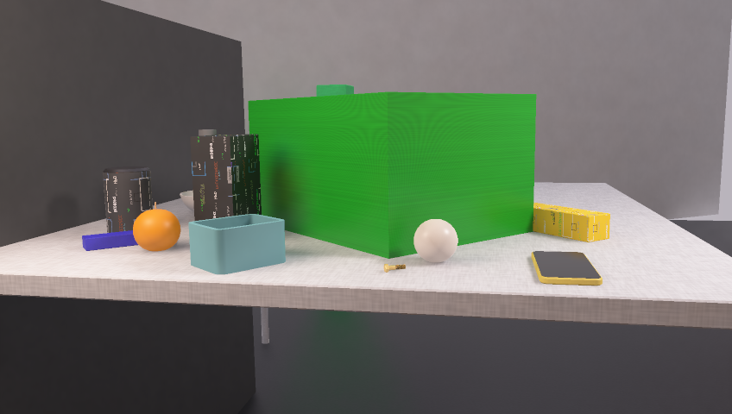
- the bin seen at (236, 243) z distance from camera: 30.3 inches
- which nearer the phone seen at (564, 268) or the block seen at (108, 241): The phone
- the ball seen at (435, 241) distance from lens: 30.7 inches
- the spot at pixel (473, 228) camera distance: 36.5 inches
